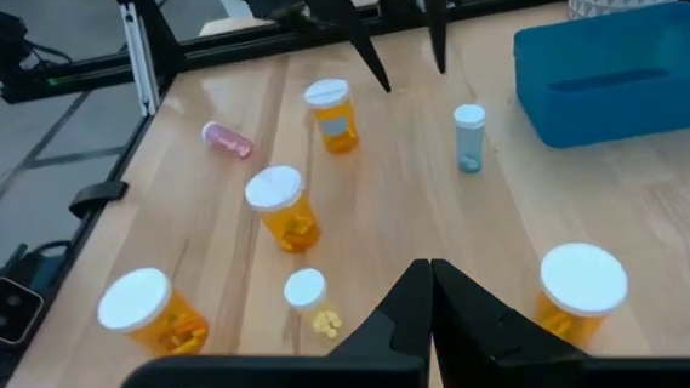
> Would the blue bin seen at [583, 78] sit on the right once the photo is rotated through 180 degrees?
no
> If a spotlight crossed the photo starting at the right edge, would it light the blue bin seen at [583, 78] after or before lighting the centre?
before
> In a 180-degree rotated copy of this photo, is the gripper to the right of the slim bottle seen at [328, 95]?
no
